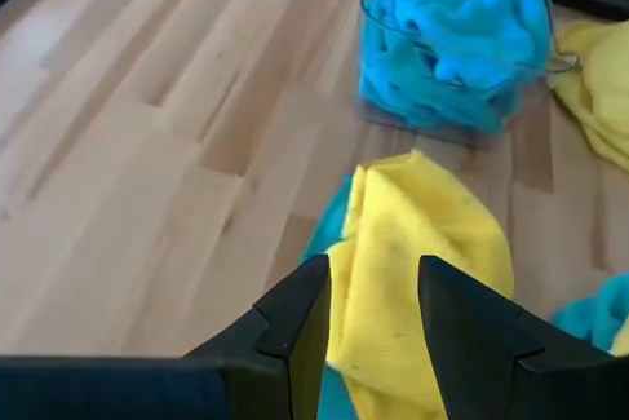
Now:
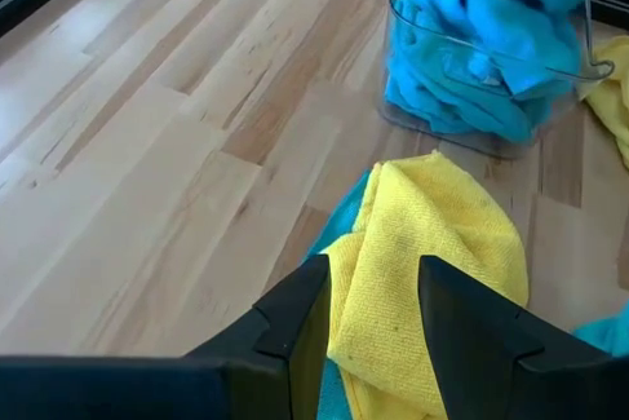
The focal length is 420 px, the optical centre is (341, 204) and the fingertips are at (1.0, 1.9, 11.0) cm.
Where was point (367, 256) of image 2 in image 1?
[361, 265]
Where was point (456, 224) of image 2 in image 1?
[442, 224]
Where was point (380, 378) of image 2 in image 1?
[383, 381]
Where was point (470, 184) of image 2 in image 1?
[451, 182]
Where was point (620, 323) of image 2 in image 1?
[598, 303]
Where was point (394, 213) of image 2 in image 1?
[383, 218]
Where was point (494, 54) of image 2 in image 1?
[462, 53]
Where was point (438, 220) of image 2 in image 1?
[425, 221]
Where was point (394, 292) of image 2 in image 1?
[391, 299]
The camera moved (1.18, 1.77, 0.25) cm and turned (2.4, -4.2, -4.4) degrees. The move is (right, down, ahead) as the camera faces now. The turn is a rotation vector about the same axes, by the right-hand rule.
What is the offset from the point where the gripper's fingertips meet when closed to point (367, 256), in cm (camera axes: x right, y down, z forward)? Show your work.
In image 1: (361, 265)
Lens distortion: small
With the camera's turn undone = (361, 265) rotated by (-2.4, 4.2, 4.4) degrees = (387, 286)
Parallax in y = 286 - 256 = 30 px
Pixels from centre = 286 - 204 = 82 px
Depth = (focal length * move down - pixels from centre * move ahead) / parallax = (420 * 1.77 - 82 * 0.25) / 30 = (743.4 - 20.5) / 30 = 722.9 / 30 = 24.1 cm
Right of the camera = (x - centre x) * depth / focal length = (367 - 341) * 24.1 / 420 = 1.5 cm
Down from the camera = (y - centre y) * depth / focal length = (256 - 204) * 24.1 / 420 = 3.0 cm
From the fingertips = (right, down, depth) - fingertips = (1.5, 3.0, 24.1) - (1.0, 1.9, 11.0) = (0.5, 1.1, 13.1) cm
Is that point where the fingertips would close? no
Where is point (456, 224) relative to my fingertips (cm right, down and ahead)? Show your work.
In image 1: (442, 224)
Lens distortion: small
With the camera's turn undone = (442, 224) rotated by (-2.4, 4.2, 4.4) degrees = (473, 251)
Parallax in y = 251 - 224 = 27 px
Pixels from centre = 251 - 204 = 47 px
Depth = (focal length * move down - pixels from centre * move ahead) / parallax = (420 * 1.77 - 47 * 0.25) / 27 = (743.4 - 11.75) / 27 = 731.65 / 27 = 27.1 cm
Right of the camera = (x - centre x) * depth / focal length = (456 - 341) * 27.1 / 420 = 7.4 cm
Down from the camera = (y - centre y) * depth / focal length = (224 - 204) * 27.1 / 420 = 1.3 cm
From the fingertips = (right, down, depth) - fingertips = (7.4, 1.3, 27.1) - (1.0, 1.9, 11.0) = (6.4, -0.6, 16.1) cm
Is that point where the fingertips would close? no
